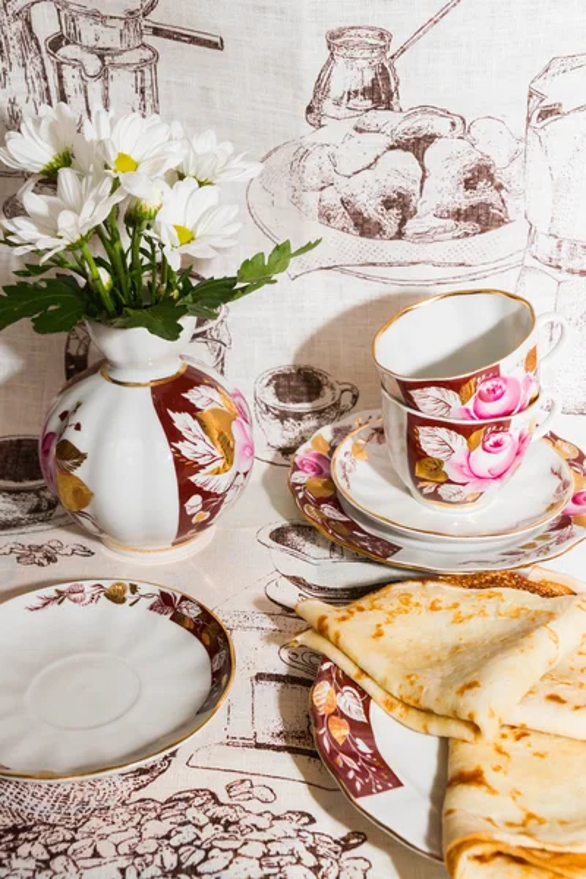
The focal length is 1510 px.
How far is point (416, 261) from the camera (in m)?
0.95
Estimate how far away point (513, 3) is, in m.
0.89
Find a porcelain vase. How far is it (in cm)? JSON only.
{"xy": [148, 444], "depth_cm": 84.0}
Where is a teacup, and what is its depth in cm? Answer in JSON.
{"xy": [466, 353], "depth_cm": 91.5}
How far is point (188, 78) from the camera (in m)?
0.91
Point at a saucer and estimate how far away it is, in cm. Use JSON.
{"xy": [443, 525], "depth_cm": 86.9}
